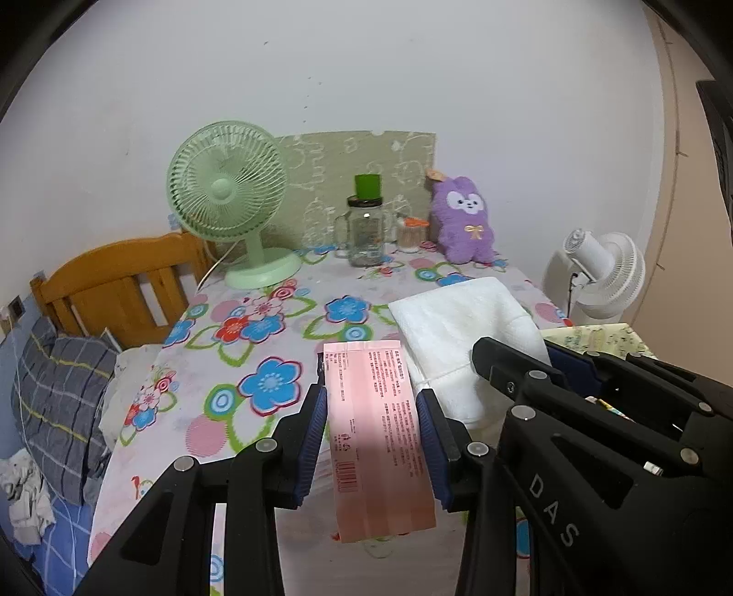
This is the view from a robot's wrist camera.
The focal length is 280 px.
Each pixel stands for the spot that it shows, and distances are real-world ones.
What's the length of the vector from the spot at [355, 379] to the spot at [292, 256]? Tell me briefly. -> 20.6 inches
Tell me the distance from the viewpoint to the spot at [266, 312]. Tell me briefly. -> I'd estimate 17.9 inches.
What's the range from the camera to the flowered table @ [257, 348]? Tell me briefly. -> It's roughly 15.0 inches from the lens.
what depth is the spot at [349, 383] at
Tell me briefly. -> It's about 4.9 inches away.
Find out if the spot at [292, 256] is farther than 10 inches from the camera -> Yes.
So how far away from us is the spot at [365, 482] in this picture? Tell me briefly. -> That's 3.9 inches.
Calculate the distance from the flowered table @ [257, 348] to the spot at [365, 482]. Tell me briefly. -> I get 12.8 inches.
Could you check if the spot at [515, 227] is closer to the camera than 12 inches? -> No.
